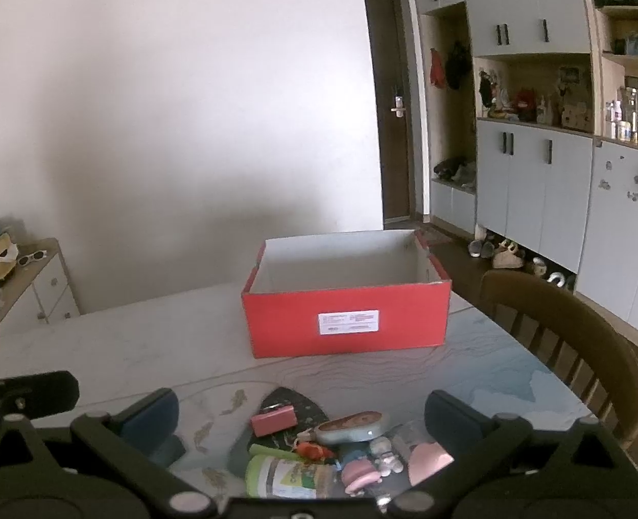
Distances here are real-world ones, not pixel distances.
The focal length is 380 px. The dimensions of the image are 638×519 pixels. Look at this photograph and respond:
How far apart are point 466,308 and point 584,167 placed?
5.351 ft

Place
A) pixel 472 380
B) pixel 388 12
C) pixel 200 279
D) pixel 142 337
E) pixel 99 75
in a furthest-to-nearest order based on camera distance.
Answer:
1. pixel 388 12
2. pixel 200 279
3. pixel 99 75
4. pixel 142 337
5. pixel 472 380

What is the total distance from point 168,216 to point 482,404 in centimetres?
117.8

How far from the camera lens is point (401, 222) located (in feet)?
10.663

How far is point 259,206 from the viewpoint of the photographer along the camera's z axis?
1.364 metres

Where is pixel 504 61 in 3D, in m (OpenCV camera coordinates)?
(1.288, -1.414, 2.167)

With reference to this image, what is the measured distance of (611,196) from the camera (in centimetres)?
145.9

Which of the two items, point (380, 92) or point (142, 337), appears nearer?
point (142, 337)

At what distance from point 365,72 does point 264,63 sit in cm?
38.0

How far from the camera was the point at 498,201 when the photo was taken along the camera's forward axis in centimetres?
235.6

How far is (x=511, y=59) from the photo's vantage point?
1.995 meters

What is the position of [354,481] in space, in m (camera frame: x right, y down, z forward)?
(0.033, 0.196, 0.296)

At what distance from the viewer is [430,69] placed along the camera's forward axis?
274.0 cm

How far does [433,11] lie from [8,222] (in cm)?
301.4

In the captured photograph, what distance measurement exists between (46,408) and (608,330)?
2.073 feet

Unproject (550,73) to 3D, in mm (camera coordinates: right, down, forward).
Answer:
(1487, -1240, 1902)

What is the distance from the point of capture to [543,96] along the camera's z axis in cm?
201.9

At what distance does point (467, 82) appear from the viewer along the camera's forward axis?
8.767ft

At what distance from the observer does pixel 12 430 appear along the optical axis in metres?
0.063

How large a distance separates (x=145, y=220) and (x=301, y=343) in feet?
3.200

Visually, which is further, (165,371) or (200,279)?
(200,279)

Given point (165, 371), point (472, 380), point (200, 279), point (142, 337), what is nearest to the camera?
point (472, 380)

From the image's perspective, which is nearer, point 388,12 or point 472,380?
point 472,380
